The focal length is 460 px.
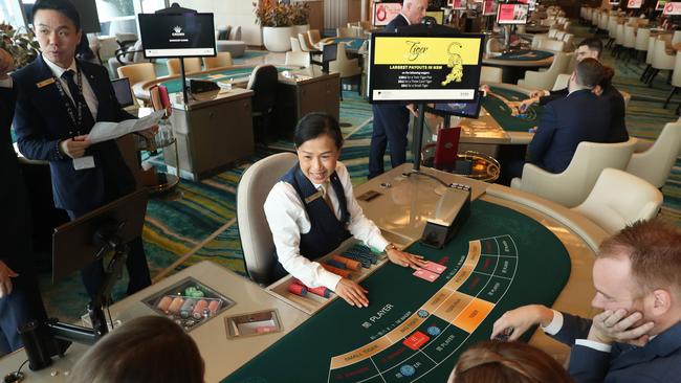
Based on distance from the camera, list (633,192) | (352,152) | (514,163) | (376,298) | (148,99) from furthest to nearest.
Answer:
(352,152), (148,99), (514,163), (633,192), (376,298)

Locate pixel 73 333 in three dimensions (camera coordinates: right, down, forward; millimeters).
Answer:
(-588, 313, 1017)

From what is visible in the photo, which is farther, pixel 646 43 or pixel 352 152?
pixel 646 43

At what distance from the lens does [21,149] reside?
1.86 m

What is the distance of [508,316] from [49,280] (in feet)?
8.89

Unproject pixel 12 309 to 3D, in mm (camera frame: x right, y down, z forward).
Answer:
(-1286, 462, 1804)

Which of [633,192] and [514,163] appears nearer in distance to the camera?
[633,192]

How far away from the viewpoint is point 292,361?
3.58 ft

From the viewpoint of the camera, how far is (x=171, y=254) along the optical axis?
9.92 ft

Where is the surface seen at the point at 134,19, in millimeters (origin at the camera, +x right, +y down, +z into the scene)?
(-5308, -4443, 11875)

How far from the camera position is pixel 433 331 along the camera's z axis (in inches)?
47.1

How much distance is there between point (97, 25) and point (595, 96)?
6055 mm

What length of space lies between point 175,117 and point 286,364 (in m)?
3.38

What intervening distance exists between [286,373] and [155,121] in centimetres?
134

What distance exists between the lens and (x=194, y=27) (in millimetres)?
3912

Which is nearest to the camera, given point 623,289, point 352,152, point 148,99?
point 623,289

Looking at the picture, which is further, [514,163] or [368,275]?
[514,163]

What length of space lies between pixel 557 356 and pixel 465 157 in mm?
1803

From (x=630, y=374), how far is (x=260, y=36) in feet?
42.5

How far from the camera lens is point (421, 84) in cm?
210

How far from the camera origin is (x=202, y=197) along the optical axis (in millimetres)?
3904

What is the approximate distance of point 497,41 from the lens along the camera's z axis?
25.8 ft

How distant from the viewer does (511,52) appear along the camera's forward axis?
263 inches
